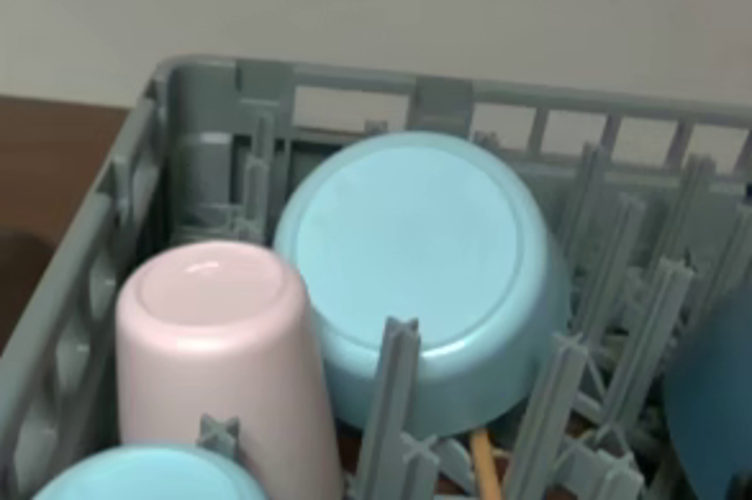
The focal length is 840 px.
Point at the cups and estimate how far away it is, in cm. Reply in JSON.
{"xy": [224, 385], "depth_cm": 22.8}
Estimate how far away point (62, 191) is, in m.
0.50
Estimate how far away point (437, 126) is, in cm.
43.3
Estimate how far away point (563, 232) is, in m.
0.43
